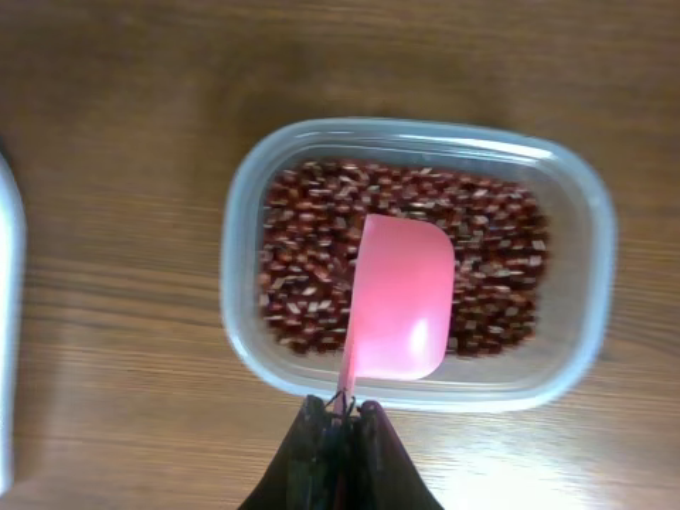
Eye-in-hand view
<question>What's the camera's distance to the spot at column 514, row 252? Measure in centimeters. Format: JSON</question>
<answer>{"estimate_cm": 22}</answer>
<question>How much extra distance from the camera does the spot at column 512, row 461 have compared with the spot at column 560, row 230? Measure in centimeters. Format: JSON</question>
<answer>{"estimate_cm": 6}</answer>
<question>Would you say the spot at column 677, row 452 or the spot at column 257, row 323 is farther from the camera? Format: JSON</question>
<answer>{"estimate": "spot at column 677, row 452"}</answer>
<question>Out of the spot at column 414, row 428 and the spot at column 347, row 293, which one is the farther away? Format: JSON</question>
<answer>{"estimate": "spot at column 414, row 428"}</answer>
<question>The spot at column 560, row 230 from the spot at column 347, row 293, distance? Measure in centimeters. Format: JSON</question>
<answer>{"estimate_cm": 10}</answer>
